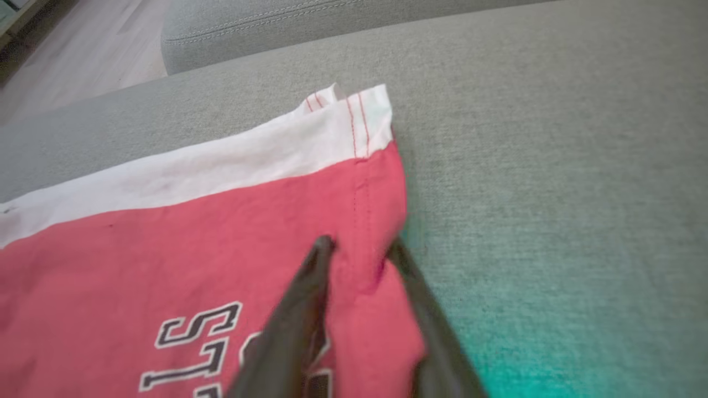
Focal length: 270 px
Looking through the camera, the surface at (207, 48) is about 328 mm away.
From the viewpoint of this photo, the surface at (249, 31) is 307 mm away.
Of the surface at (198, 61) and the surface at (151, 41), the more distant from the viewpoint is the surface at (151, 41).
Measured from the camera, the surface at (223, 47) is 322 mm away.
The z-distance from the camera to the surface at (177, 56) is 349 mm.
